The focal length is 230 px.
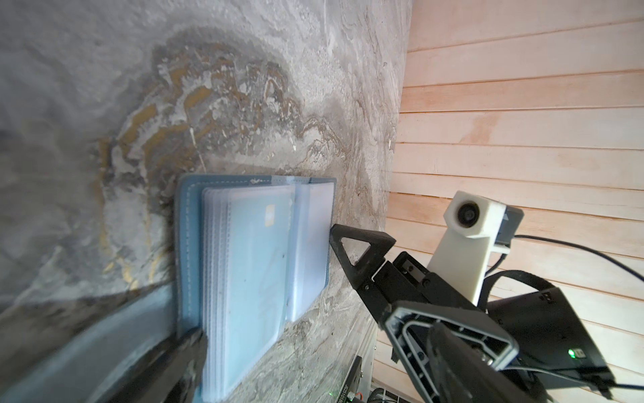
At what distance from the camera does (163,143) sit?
0.271ft

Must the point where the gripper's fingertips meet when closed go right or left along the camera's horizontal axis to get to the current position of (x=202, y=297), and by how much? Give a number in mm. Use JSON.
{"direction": "left", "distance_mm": 47}

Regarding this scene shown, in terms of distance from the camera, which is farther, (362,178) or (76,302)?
(362,178)

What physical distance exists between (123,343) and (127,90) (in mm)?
81

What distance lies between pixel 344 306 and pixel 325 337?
0.064m

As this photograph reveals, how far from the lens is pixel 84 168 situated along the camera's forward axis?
6.5 centimetres

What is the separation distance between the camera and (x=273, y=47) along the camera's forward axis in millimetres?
125

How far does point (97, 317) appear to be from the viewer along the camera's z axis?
0.072 m

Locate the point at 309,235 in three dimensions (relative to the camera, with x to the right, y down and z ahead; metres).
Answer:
(-0.005, 0.020, 0.170)

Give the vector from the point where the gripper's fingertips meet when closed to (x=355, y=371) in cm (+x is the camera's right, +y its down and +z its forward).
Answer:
(7.7, 23.9, 33.4)

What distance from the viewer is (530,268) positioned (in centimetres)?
50.0

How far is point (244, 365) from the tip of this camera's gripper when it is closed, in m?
0.053

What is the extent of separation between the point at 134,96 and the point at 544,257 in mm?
703

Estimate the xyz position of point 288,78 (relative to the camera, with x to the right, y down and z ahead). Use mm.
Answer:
(-17, -75, 141)

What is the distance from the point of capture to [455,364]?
0.075 metres

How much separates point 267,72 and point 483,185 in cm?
56.6

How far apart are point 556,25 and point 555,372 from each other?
1.842 feet

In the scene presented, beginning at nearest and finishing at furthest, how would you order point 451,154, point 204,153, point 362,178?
point 204,153
point 362,178
point 451,154

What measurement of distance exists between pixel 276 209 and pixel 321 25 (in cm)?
13.4

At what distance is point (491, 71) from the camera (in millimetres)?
473

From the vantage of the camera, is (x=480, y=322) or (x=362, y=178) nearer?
(x=480, y=322)

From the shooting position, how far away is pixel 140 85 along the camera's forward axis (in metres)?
0.074

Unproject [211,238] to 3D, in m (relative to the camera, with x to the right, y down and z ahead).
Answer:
(-0.043, 0.012, 0.093)

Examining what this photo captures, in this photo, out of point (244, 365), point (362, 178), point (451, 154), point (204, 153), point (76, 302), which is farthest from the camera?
point (451, 154)

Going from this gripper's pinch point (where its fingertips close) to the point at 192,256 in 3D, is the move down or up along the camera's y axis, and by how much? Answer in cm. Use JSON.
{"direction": "up", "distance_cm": 3.2}

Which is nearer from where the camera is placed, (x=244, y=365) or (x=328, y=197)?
(x=244, y=365)

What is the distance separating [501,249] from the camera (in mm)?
183
